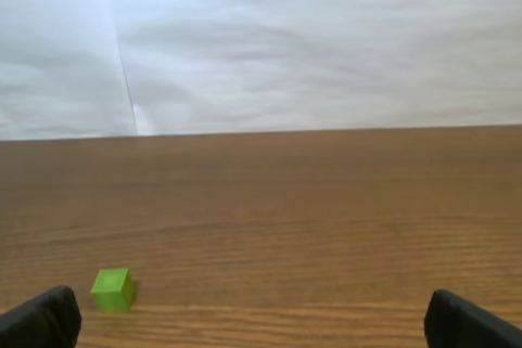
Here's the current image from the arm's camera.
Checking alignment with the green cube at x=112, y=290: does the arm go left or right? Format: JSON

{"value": "left"}

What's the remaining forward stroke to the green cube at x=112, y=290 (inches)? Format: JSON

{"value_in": 6.2}

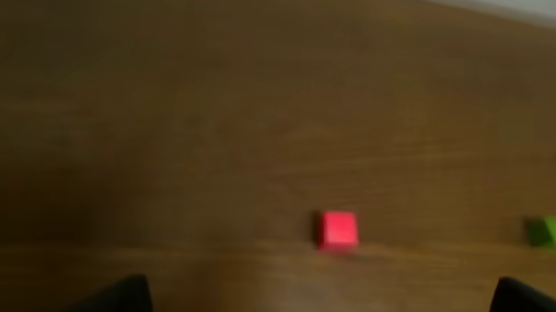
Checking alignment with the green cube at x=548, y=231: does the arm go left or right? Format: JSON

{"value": "right"}

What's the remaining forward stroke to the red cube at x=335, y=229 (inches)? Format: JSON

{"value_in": 6.6}

